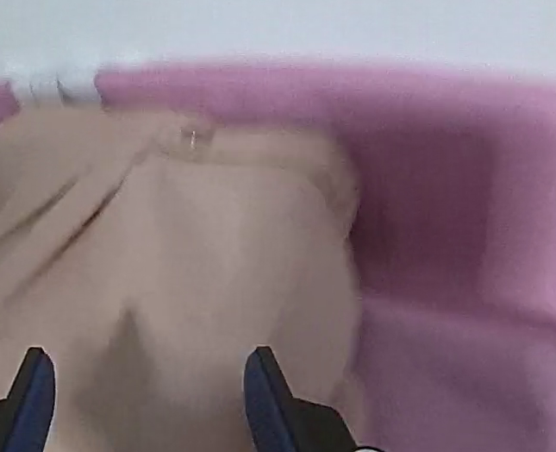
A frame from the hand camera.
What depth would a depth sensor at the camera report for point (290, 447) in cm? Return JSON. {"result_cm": 8.6}
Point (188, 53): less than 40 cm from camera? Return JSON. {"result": true}
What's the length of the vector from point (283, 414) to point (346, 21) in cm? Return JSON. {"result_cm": 14.4}
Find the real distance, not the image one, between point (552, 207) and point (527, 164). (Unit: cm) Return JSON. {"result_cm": 1.8}
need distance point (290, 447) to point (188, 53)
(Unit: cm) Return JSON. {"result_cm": 18.3}
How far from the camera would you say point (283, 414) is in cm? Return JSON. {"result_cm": 9.4}
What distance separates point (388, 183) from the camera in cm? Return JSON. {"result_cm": 20.5}
